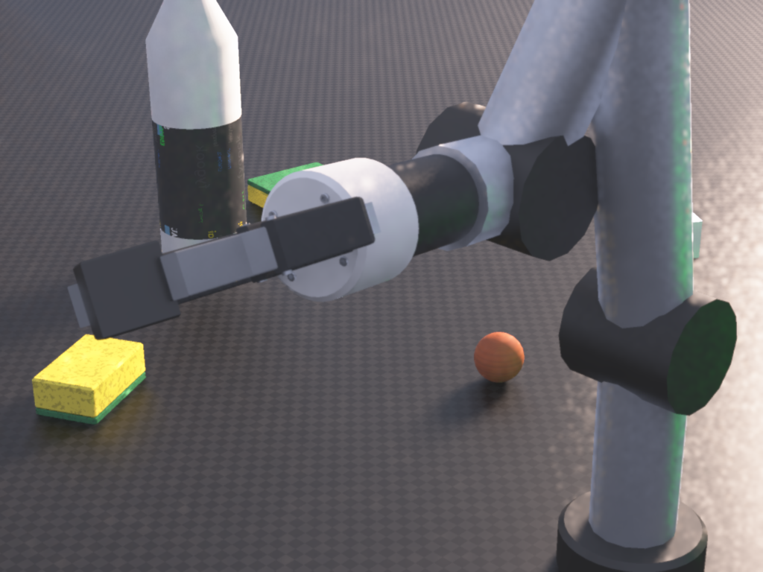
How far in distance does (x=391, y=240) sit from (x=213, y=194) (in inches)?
28.50

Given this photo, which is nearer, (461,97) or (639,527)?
(639,527)

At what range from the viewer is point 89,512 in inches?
40.14

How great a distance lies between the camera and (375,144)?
178.2 centimetres

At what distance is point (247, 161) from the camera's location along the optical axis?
1.726 meters

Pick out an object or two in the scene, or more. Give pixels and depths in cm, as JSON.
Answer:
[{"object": "sponge", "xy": [89, 379], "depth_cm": 113.5}, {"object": "cube", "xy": [124, 291], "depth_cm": 55.9}]

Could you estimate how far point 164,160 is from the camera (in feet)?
4.487

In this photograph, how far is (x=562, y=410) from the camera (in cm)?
115.2

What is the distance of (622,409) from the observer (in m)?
0.878

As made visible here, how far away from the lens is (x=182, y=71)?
131.9 centimetres

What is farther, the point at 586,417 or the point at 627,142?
the point at 586,417

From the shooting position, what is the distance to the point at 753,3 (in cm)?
248.0

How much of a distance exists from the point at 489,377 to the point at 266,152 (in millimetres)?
667

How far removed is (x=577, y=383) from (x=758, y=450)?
6.69 inches

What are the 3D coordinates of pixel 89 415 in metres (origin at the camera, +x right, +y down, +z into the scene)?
(-0.237, 0.105, 1.133)

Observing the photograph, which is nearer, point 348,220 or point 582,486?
point 348,220

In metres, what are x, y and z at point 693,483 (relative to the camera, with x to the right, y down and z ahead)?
(0.234, 0.149, 1.050)

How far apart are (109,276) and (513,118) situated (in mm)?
299
